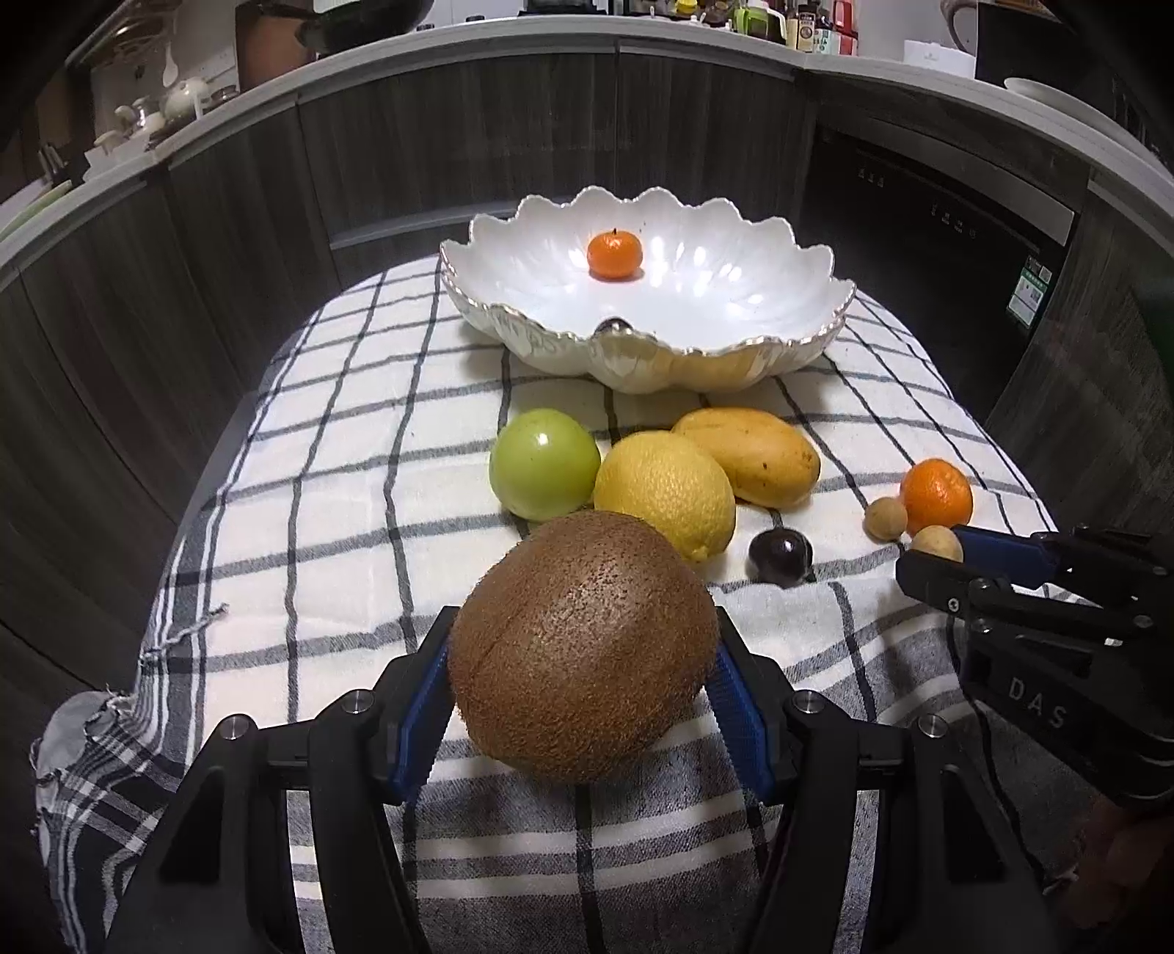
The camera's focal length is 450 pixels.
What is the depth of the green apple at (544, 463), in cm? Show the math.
Actual size ≈ 4.7 cm
Endpoints: (520, 517), (567, 415)
Apparent size = sqrt((567 - 520)^2 + (517 - 415)^2) = 112 px
Depth = focal length * actual size / apparent size = 450 * 4.7 / 112 = 18.9 cm
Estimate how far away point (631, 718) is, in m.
0.075
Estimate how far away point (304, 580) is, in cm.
18.4
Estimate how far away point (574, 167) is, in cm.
68.4
